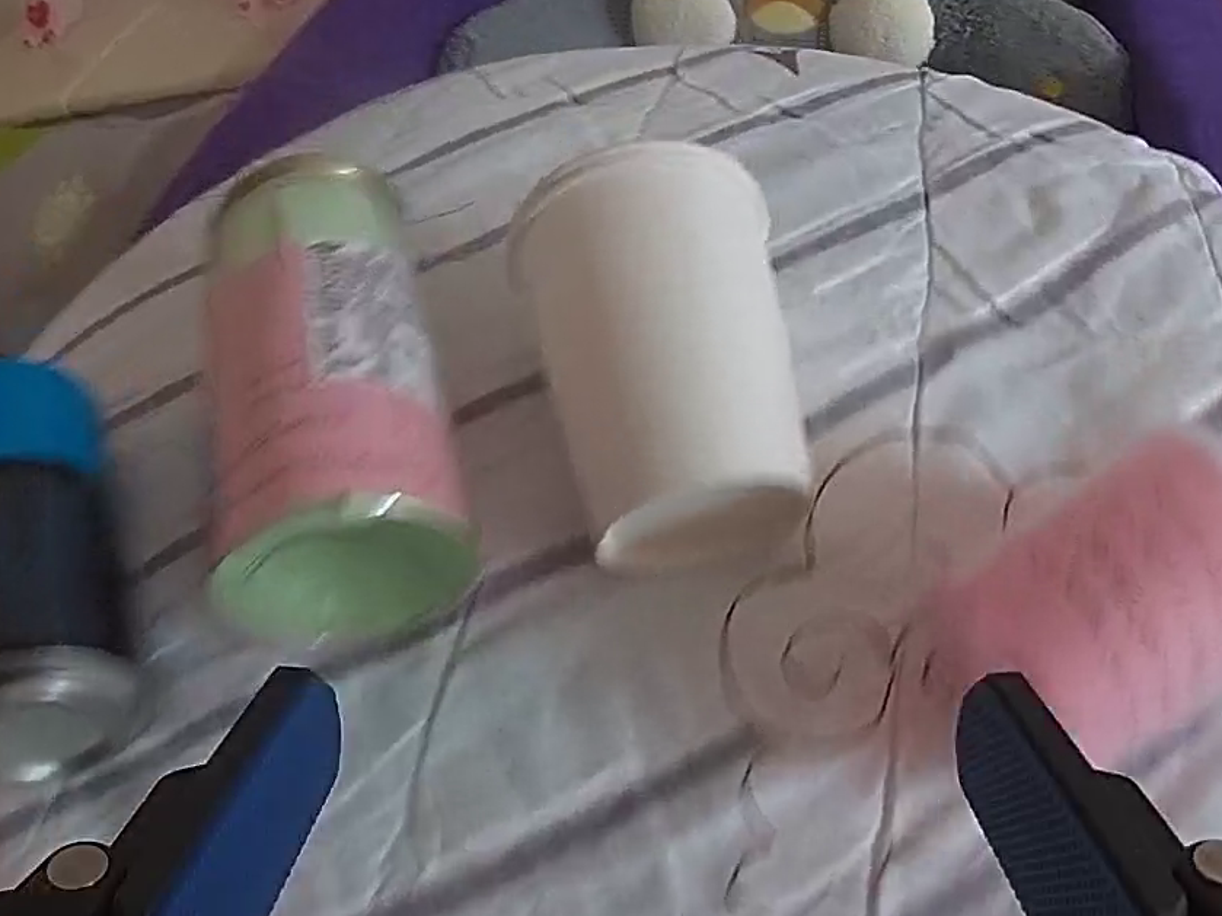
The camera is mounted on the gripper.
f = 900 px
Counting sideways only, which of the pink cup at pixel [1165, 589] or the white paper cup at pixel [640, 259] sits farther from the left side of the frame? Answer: the pink cup
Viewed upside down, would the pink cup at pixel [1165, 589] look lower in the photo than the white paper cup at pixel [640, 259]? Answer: no
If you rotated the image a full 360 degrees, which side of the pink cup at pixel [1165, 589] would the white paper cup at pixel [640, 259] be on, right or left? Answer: left
